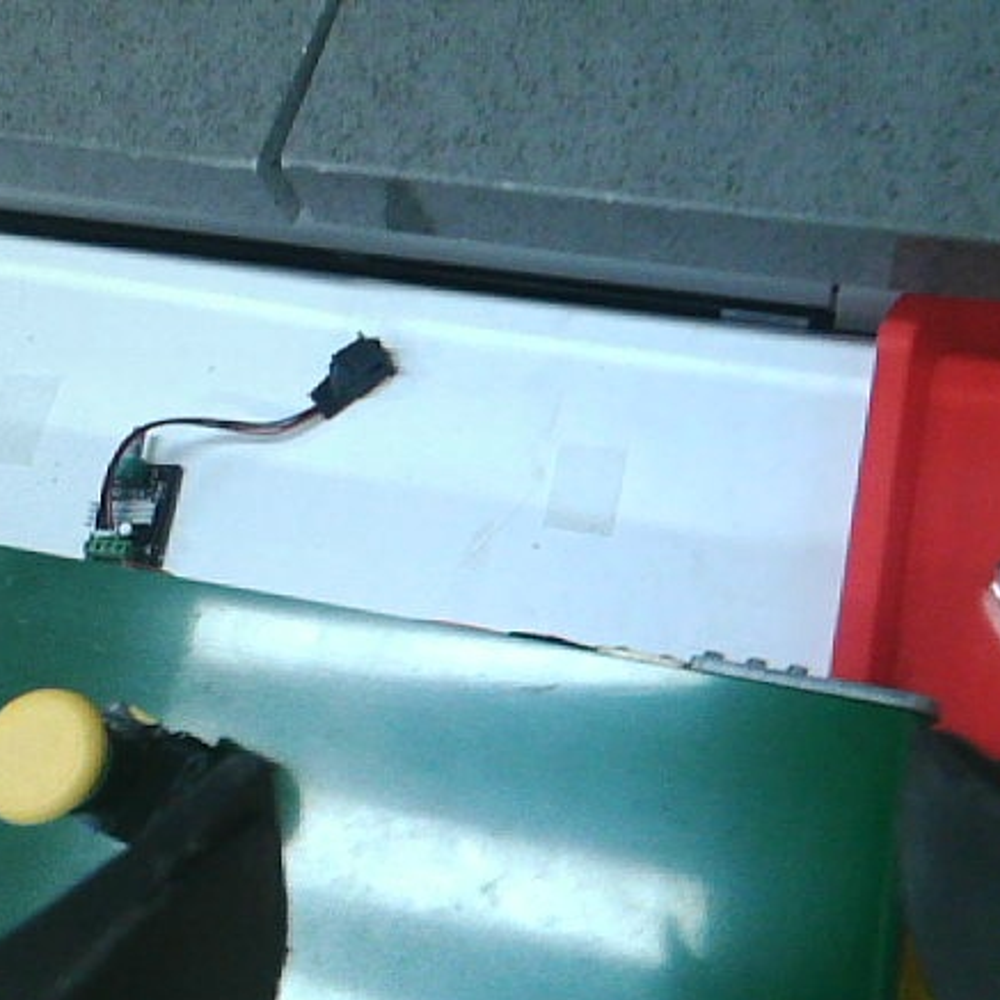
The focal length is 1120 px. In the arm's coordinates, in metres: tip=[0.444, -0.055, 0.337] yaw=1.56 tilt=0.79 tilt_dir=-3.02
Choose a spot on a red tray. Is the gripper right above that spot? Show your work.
Red tray: at (950, 506)
Going straight down, the gripper lands at: (714, 964)
Error right in the image ≈ 0.102 m
Error up in the image ≈ 0.172 m
Image right, in the arm's axes = (cos(yaw), sin(yaw)) = (cos(1.56), sin(1.56)) = (0.011, 1.000)
Image up, in the arm's axes = (-sin(yaw), cos(yaw)) = (-1.000, 0.011)
Move = error right · image right + error up · image up = 0.102 · (0.011, 1.000) + 0.172 · (-1.000, 0.011) = (-0.171, 0.104) m
Target = tip + move = (0.444, -0.055) + (-0.171, 0.104) = (0.273, 0.049) m
Distance to move = √((-0.171)² + 0.104²) = 0.200 m
Lined up (within 0.02 m)? 0.200 ≥ 0.02, so no
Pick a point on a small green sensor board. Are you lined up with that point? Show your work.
Small green sensor board: at (138, 502)
Going straight down, the gripper lands at: (714, 964)
Error right in the image ≈ -0.244 m
Error up in the image ≈ 0.198 m
Image right, in the arm's axes = (cos(yaw), sin(yaw)) = (cos(1.56), sin(1.56)) = (0.011, 1.000)
Image up, in the arm's axes = (-sin(yaw), cos(yaw)) = (-1.000, 0.011)
Move = error right · image right + error up · image up = -0.244 · (0.011, 1.000) + 0.198 · (-1.000, 0.011) = (-0.201, -0.242) m
Target = tip + move = (0.444, -0.055) + (-0.201, -0.242) = (0.243, -0.297) m
Distance to move = √((-0.201)² + (-0.242)²) = 0.315 m
Lined up (within 0.02 m)? 0.315 ≥ 0.02, so no
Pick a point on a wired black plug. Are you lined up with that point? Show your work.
Wired black plug: at (346, 367)
Going straight down, the gripper lands at: (714, 964)
Error right in the image ≈ -0.151 m
Error up in the image ≈ 0.256 m
Image right, in the arm's axes = (cos(yaw), sin(yaw)) = (cos(1.56), sin(1.56)) = (0.011, 1.000)
Image up, in the arm's axes = (-sin(yaw), cos(yaw)) = (-1.000, 0.011)
Move = error right · image right + error up · image up = -0.151 · (0.011, 1.000) + 0.256 · (-1.000, 0.011) = (-0.258, -0.148) m
Target = tip + move = (0.444, -0.055) + (-0.258, -0.148) = (0.186, -0.203) m
Distance to move = √((-0.258)² + (-0.148)²) = 0.297 m
Lined up (within 0.02 m)? 0.297 ≥ 0.02, so no
